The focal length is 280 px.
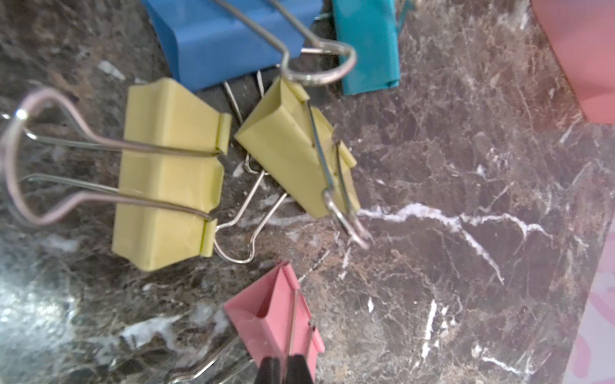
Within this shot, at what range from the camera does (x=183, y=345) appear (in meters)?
0.105

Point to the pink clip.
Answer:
(272,322)

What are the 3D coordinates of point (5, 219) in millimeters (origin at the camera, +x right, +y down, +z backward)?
(-91, 8, -74)

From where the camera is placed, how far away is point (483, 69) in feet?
0.650

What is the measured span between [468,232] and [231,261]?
0.173 m

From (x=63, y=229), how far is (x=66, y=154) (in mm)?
22

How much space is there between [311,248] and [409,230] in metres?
0.071

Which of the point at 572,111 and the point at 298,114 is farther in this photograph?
the point at 572,111

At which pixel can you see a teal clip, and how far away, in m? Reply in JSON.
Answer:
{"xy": [364, 30], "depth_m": 0.124}

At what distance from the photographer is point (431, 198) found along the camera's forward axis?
183 mm

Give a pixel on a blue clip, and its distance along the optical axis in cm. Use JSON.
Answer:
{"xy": [224, 30], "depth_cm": 8.6}

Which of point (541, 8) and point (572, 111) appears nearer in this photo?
point (541, 8)

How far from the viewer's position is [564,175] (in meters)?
0.283

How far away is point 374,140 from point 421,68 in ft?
0.163

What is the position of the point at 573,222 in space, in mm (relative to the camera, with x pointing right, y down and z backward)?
(267, 31, -309)

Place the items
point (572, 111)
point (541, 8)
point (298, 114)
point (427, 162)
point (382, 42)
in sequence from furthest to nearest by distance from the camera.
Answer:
1. point (572, 111)
2. point (541, 8)
3. point (427, 162)
4. point (382, 42)
5. point (298, 114)

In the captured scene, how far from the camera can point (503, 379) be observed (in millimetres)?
266

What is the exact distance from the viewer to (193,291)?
0.349 feet

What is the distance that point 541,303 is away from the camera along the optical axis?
292mm

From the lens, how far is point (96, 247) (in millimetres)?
87
